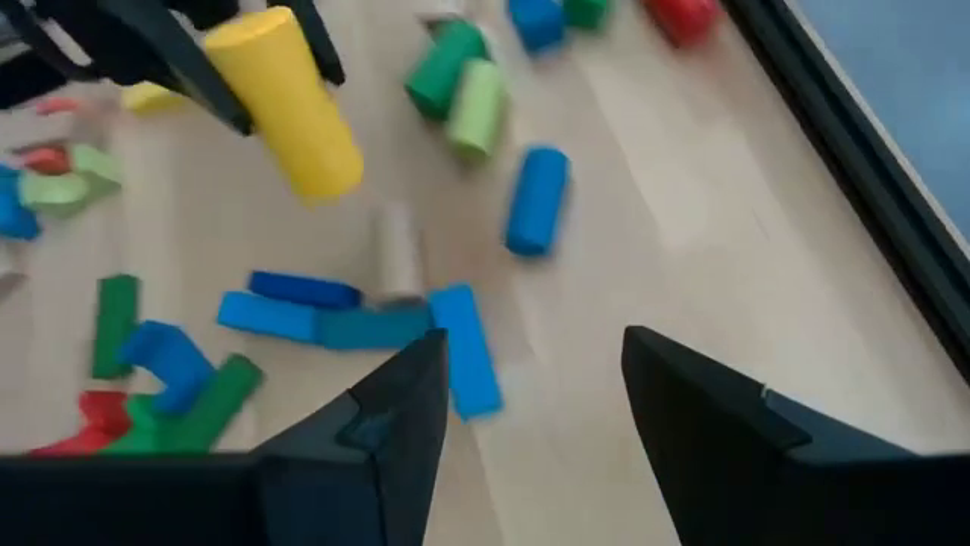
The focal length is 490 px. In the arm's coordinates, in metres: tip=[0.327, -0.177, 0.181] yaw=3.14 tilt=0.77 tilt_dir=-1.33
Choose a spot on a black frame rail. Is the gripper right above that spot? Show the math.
Black frame rail: pixel (925, 255)
Spot straight below the gripper: (576, 422)
Error right in the picture ≈ 0.175 m
Error up in the picture ≈ 0.072 m
Picture right, in the arm's axes = (cos(yaw), sin(yaw)) = (cos(3.14), sin(3.14)) = (-1.000, 0.002)
Picture up, in the arm's axes = (-sin(yaw), cos(yaw)) = (-0.002, -1.000)
Move = error right × picture right + error up × picture up = 0.175 × (-1.000, 0.002) + 0.072 × (-0.002, -1.000) = (-0.175, -0.072) m
Goal = tip + move = (0.327, -0.177) + (-0.175, -0.072) = (0.152, -0.249) m
Length of the move = √((-0.175)² + (-0.072)²) = 0.189 m
Lined up (within 0.02 m)? 0.189 ≥ 0.02, so no
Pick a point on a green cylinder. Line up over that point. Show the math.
Green cylinder: pixel (476, 111)
Spot straight below the gripper: (576, 422)
Error right in the picture ≈ -0.048 m
Error up in the picture ≈ 0.188 m
Picture right, in the arm's axes = (cos(yaw), sin(yaw)) = (cos(3.14), sin(3.14)) = (-1.000, 0.002)
Picture up, in the arm's axes = (-sin(yaw), cos(yaw)) = (-0.002, -1.000)
Move = error right × picture right + error up × picture up = -0.048 × (-1.000, 0.002) + 0.188 × (-0.002, -1.000) = (0.048, -0.188) m
Goal = tip + move = (0.327, -0.177) + (0.048, -0.188) = (0.375, -0.365) m
Length of the move = √(0.048² + (-0.188)²) = 0.194 m
Lined up to begin with (within 0.02 m)? 0.194 ≥ 0.02, so no
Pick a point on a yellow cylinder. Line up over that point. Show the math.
Yellow cylinder: pixel (258, 47)
Spot straight below the gripper: (576, 422)
Error right in the picture ≈ -0.077 m
Error up in the picture ≈ 0.093 m
Picture right, in the arm's axes = (cos(yaw), sin(yaw)) = (cos(3.14), sin(3.14)) = (-1.000, 0.002)
Picture up, in the arm's axes = (-sin(yaw), cos(yaw)) = (-0.002, -1.000)
Move = error right × picture right + error up × picture up = -0.077 × (-1.000, 0.002) + 0.093 × (-0.002, -1.000) = (0.077, -0.093) m
Goal = tip + move = (0.327, -0.177) + (0.077, -0.093) = (0.404, -0.270) m
Length of the move = √(0.077² + (-0.093)²) = 0.121 m
Lined up to begin with (within 0.02 m)? 0.121 ≥ 0.02, so no
